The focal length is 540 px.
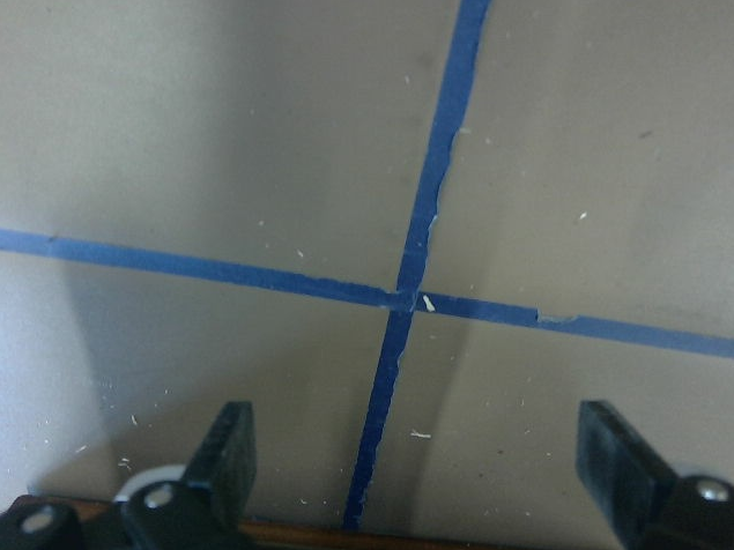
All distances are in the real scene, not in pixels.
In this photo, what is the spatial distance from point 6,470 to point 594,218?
0.318m

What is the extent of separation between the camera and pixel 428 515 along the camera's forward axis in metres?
0.293

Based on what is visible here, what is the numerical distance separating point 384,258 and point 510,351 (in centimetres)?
7.0

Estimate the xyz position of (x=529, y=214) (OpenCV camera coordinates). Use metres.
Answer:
(0.059, -0.022, 0.196)

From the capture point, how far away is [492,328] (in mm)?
224

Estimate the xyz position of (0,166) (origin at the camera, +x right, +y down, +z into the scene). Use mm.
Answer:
(-133, -39, 198)

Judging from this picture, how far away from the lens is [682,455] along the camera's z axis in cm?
25.8

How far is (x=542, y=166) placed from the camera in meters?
0.186

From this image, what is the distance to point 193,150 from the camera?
0.624 ft

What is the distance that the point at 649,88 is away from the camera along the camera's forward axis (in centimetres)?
17.0

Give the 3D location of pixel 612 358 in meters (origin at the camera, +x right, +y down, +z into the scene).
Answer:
(0.105, 0.036, 0.229)

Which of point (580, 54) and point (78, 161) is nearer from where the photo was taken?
point (580, 54)

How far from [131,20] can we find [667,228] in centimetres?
19.5

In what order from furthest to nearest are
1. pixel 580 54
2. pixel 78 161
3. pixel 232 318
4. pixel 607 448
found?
1. pixel 232 318
2. pixel 78 161
3. pixel 580 54
4. pixel 607 448

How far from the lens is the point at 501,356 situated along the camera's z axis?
0.761 ft

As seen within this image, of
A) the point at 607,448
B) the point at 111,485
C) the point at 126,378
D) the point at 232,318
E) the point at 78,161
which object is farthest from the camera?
the point at 111,485

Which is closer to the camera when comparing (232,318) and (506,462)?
(232,318)

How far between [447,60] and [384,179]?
0.147 ft

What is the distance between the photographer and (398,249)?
0.206 m

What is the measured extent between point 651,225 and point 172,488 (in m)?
0.178

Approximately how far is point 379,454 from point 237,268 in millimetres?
121

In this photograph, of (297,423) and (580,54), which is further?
(297,423)

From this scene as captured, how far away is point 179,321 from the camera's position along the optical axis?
23.1 cm
